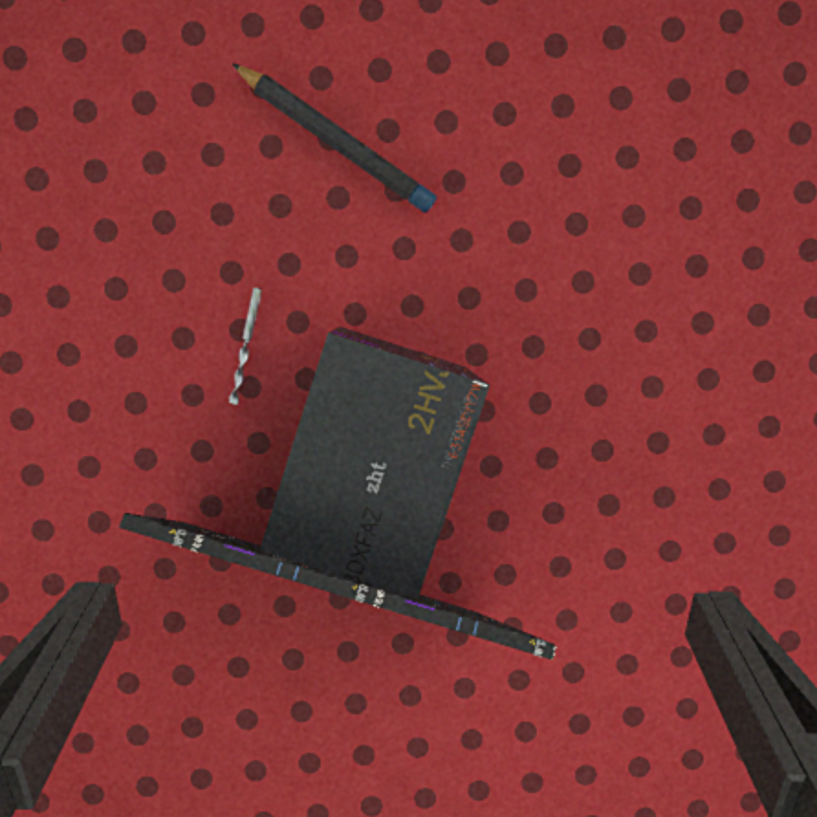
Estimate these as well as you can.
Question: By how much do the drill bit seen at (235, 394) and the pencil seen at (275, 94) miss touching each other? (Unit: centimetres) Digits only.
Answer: 6.7

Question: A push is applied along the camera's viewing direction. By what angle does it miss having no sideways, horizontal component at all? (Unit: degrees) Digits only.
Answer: 8

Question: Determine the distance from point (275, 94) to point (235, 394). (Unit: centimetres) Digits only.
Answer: 13.0

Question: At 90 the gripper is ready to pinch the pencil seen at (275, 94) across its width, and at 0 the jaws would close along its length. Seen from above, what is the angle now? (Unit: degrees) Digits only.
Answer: 34

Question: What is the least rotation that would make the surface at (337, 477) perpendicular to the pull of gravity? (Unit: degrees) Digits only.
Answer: 0

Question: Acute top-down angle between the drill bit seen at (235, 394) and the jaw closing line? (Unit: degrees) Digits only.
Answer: 78

